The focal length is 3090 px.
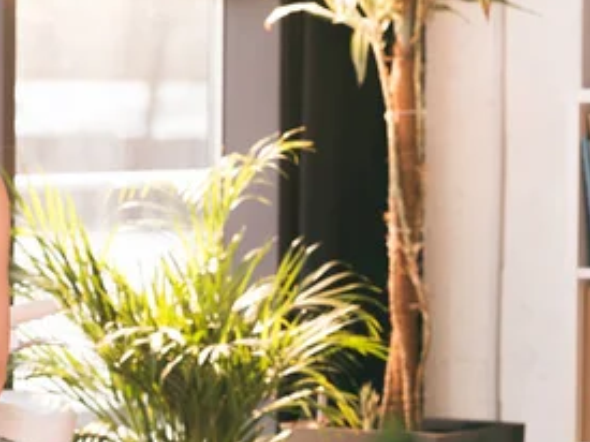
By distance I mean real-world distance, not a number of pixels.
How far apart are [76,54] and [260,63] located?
69 centimetres

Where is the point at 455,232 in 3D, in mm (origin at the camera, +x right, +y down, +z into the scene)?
(427, 32, 8236)

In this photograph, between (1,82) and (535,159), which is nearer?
(1,82)

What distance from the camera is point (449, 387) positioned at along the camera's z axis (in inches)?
327

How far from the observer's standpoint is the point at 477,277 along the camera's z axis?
26.9 ft

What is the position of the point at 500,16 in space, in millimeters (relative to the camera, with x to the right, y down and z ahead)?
(539, -537, 8137)

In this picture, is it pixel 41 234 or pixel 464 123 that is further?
pixel 464 123

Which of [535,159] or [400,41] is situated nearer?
[400,41]

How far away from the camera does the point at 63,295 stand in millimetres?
6232

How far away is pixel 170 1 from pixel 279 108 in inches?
15.2

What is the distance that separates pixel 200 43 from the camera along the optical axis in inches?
306

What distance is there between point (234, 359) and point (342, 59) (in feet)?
5.74

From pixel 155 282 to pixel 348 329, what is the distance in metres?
1.73

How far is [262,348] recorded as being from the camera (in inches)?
251

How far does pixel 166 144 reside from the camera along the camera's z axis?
298 inches

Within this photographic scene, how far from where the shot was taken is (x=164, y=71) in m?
7.57

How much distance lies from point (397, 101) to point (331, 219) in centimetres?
110

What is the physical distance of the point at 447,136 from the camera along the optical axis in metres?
8.25

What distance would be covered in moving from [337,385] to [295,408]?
54 centimetres

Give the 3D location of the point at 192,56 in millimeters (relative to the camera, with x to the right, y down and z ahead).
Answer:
(-257, -410, 7730)

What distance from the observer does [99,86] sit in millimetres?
7252
